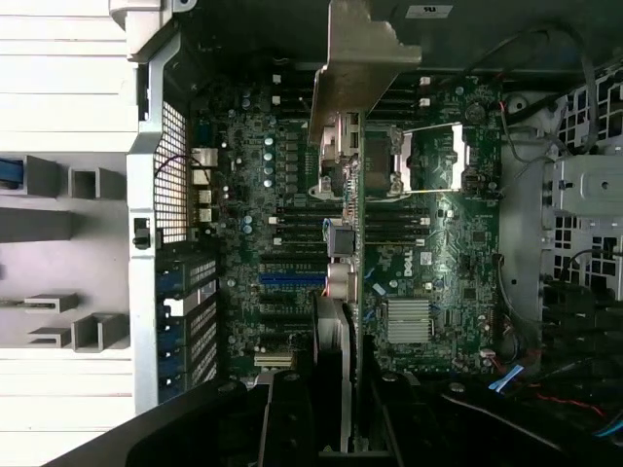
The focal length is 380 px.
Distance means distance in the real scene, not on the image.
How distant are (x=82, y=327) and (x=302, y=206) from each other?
0.249m

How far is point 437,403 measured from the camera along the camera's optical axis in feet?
0.331

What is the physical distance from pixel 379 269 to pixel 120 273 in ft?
0.893

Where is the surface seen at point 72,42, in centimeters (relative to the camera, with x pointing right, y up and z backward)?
(-25.0, 20.6, -39.8)

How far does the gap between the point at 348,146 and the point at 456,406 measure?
0.282 feet

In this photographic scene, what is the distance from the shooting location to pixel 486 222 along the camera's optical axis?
0.388 meters

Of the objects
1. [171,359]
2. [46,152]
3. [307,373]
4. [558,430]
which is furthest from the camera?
[46,152]

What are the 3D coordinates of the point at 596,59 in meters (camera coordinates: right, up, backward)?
(0.267, 0.167, -0.355)

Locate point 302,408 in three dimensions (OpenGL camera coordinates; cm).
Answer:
(-0.2, -4.0, -9.0)

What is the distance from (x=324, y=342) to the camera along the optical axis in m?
0.131

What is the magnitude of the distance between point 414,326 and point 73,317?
35.8 centimetres

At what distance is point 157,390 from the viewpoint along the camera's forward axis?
244mm

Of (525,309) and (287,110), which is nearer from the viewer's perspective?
(287,110)

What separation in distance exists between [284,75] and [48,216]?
0.266 metres

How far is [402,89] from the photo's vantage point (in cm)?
37.9

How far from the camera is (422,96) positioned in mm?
370

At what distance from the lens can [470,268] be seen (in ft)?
1.267

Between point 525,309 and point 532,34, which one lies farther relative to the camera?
point 525,309

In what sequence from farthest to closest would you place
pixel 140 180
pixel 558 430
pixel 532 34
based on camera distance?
pixel 532 34 > pixel 140 180 > pixel 558 430

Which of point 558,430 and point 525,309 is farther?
point 525,309

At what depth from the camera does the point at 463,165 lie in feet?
1.093

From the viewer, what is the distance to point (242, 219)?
0.383m

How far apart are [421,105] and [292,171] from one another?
0.459 feet
